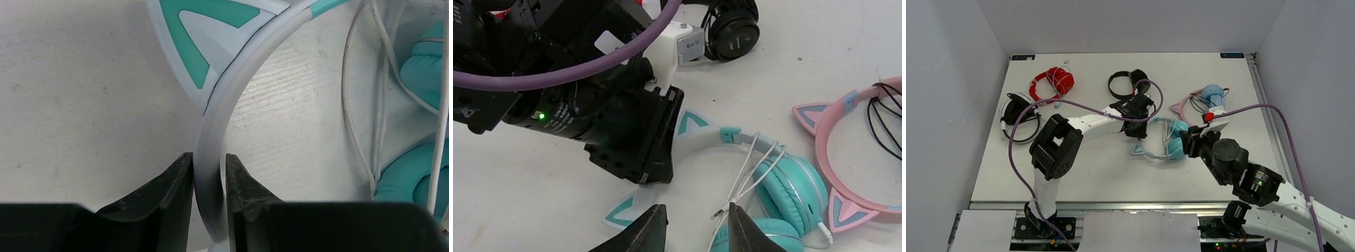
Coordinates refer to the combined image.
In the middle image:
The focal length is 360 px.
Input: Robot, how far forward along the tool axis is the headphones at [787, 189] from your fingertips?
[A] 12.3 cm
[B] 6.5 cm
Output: [A]
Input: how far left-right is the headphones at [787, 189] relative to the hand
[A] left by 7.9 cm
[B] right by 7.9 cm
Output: [B]
